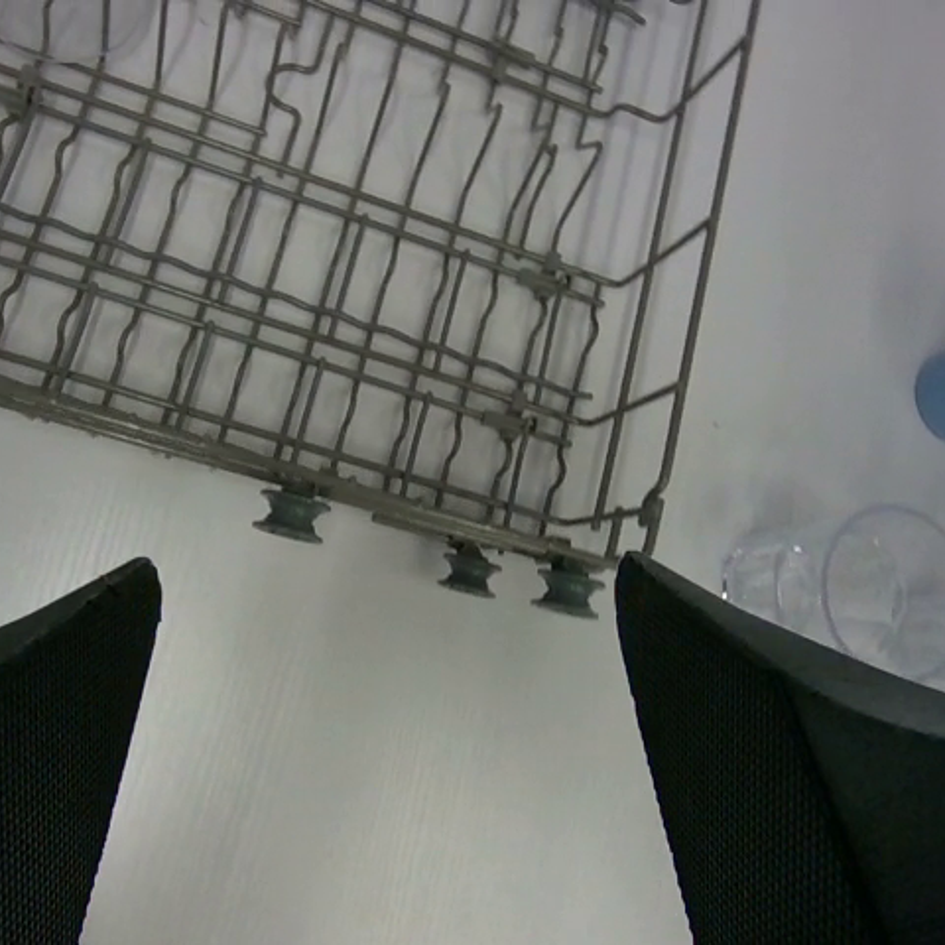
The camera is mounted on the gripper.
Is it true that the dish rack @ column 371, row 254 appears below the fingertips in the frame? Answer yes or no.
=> No.
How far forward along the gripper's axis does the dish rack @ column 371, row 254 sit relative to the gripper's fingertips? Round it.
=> ~27 cm.
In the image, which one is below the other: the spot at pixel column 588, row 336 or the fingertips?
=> The fingertips.
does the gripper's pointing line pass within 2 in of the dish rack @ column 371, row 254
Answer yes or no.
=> No.
